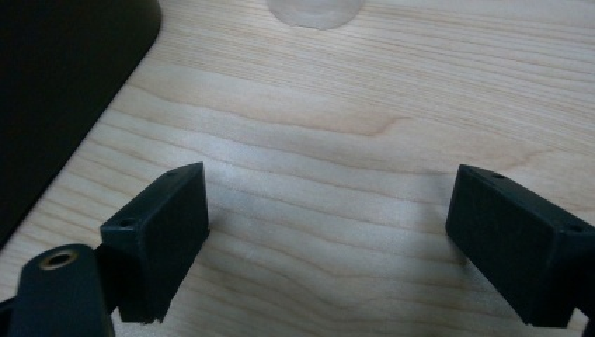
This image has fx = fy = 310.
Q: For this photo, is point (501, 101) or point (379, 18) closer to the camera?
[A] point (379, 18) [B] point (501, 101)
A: [B]
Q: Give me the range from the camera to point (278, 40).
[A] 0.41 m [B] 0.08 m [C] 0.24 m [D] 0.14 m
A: [D]
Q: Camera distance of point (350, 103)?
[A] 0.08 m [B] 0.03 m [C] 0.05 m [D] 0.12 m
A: [D]
